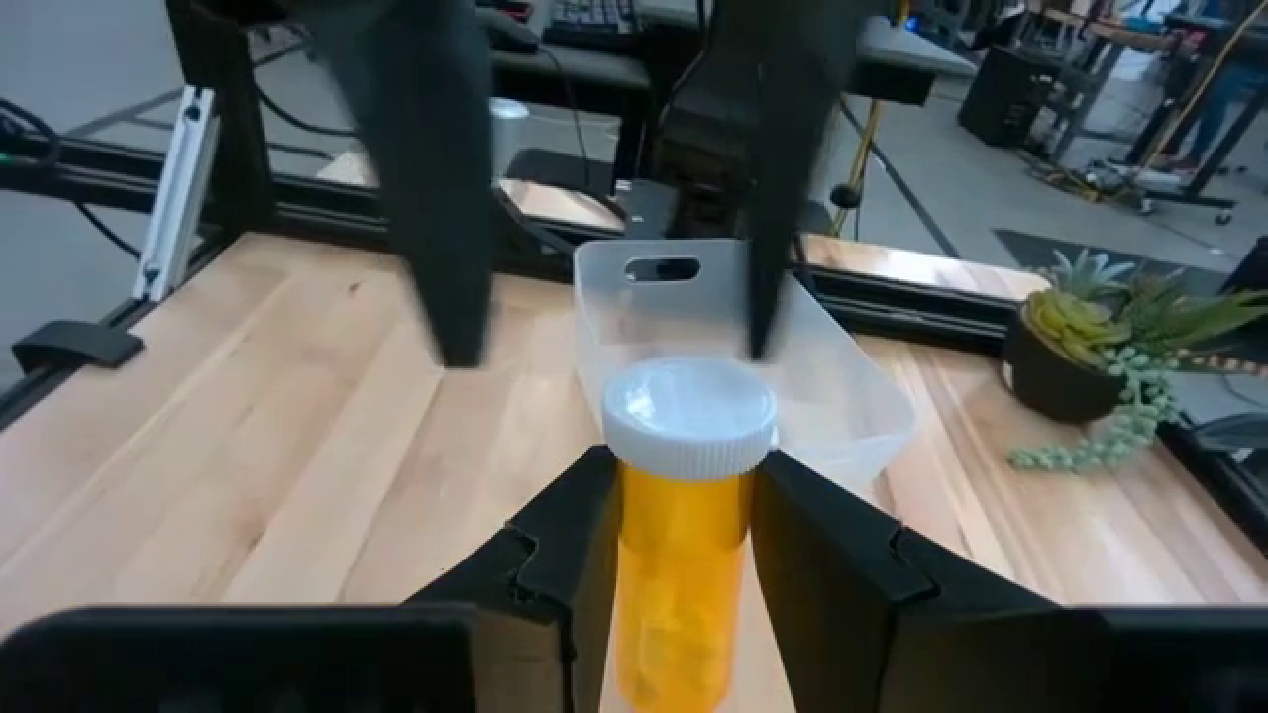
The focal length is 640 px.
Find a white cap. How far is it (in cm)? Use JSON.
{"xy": [688, 405], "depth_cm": 9.6}
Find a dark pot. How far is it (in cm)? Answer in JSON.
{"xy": [1058, 387], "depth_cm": 45.6}
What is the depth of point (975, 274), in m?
0.664
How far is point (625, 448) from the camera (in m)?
0.094
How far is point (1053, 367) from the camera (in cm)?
45.2
